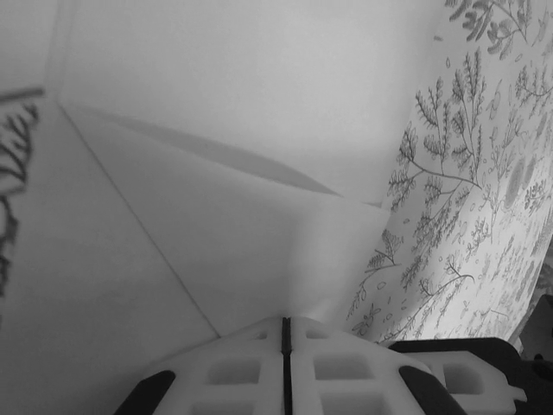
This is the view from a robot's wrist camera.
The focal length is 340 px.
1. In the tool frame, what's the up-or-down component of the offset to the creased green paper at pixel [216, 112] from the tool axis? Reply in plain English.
To bring the jaws onto the creased green paper at pixel [216, 112] vertically in the wrist view, the gripper should travel 6.0 centimeters up.
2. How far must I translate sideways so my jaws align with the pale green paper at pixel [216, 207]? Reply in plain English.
Laterally, the pale green paper at pixel [216, 207] lies away from the gripper tips by 1.5 centimeters to the left.
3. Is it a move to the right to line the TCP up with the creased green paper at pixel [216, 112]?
No.
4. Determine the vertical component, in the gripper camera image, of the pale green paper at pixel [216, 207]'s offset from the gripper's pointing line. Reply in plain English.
To bring the jaws onto the pale green paper at pixel [216, 207] vertically in the wrist view, the gripper should travel 4.2 centimeters up.
